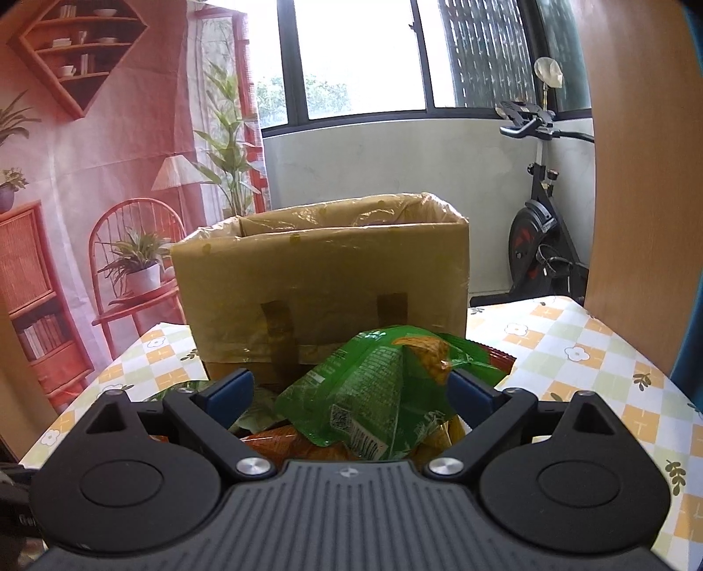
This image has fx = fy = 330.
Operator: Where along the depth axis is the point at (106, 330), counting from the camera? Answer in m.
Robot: 0.870m
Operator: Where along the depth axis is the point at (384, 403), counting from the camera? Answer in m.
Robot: 0.172m
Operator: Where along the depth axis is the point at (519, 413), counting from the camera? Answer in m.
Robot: 0.073m
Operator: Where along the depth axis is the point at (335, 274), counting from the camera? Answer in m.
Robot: 0.298m
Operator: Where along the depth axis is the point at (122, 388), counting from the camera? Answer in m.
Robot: 0.435m
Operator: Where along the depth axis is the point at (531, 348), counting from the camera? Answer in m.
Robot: 0.434m
